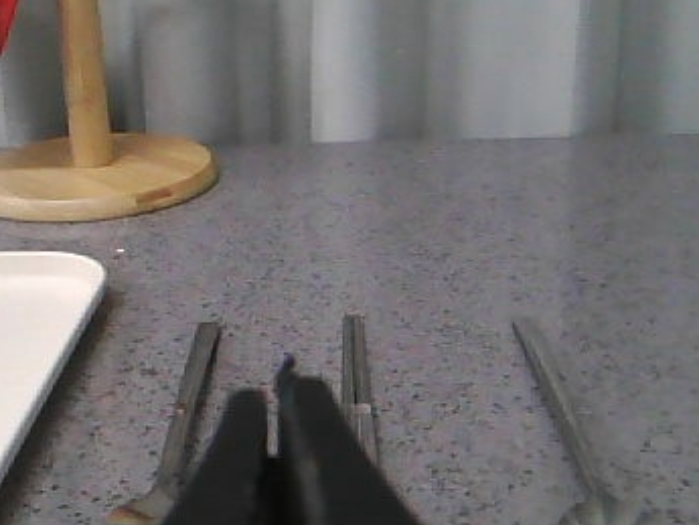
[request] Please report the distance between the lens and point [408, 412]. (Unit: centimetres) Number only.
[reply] 35.1
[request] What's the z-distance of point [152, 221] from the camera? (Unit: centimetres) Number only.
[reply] 53.0
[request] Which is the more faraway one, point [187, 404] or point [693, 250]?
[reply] point [693, 250]
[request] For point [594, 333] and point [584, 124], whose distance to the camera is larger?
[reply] point [584, 124]
